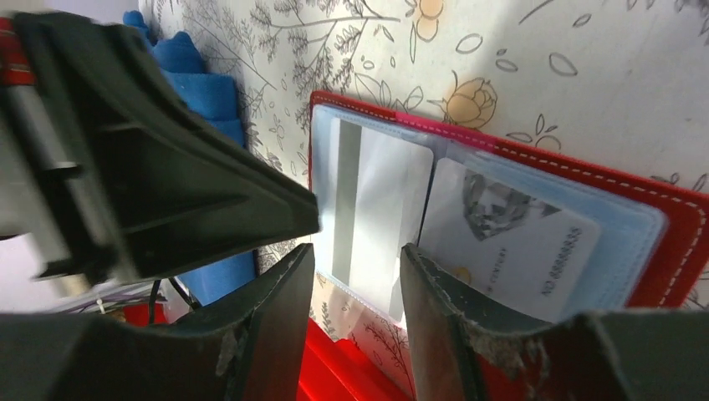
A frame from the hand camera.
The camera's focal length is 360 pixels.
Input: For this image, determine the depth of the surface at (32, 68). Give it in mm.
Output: 115 millimetres from the camera.
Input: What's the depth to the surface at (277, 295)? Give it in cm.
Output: Maybe 8.8 centimetres.
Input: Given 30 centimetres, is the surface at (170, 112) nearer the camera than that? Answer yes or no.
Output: yes
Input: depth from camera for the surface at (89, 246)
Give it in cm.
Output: That's 13.8 centimetres.
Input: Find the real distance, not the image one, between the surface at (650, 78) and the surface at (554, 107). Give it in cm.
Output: Around 2.2 centimetres.
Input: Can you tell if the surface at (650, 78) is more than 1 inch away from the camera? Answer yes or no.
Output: yes
